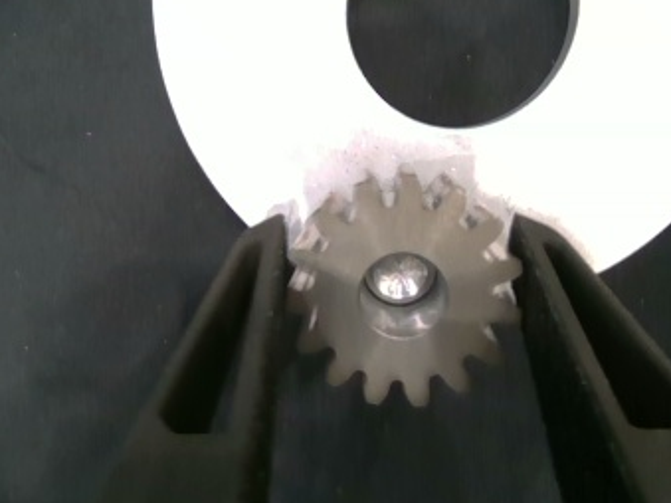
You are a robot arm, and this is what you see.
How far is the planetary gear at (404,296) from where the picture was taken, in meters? ~0.122m.
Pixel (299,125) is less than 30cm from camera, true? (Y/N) Y.
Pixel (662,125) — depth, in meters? ~0.143m.
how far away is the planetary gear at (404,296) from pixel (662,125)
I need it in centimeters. ~7.3cm.
